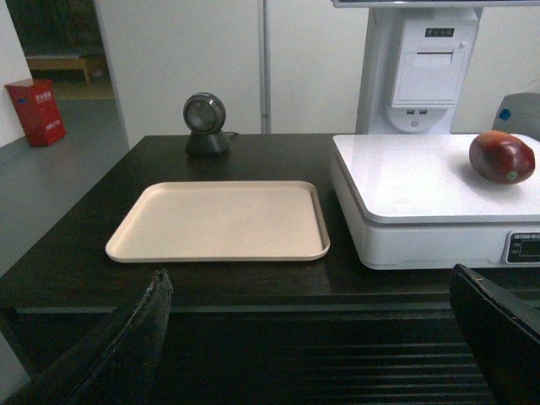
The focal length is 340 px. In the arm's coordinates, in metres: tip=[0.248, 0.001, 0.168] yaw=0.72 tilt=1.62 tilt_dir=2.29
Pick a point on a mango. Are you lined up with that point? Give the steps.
Mango: at (502, 157)
Going straight down, the gripper lands: below the image
Gap right in the image ≈ 0.261 m
Gap up in the image ≈ 0.304 m
Image right, in the arm's axes = (cos(yaw), sin(yaw)) = (cos(0.72), sin(0.72)) = (0.752, 0.659)
Image up, in the arm's axes = (-sin(yaw), cos(yaw)) = (-0.659, 0.752)
Move = gap right * image right + gap up * image up = 0.261 * (0.752, 0.659) + 0.304 * (-0.659, 0.752) = (-0.004, 0.401) m
New position = tip + move = (0.248, 0.001) + (-0.004, 0.401) = (0.244, 0.402) m
Length of the move = sqrt((-0.004)^2 + 0.401^2) = 0.401 m
Lined up (within 0.02 m)? 0.401 >= 0.02, so no
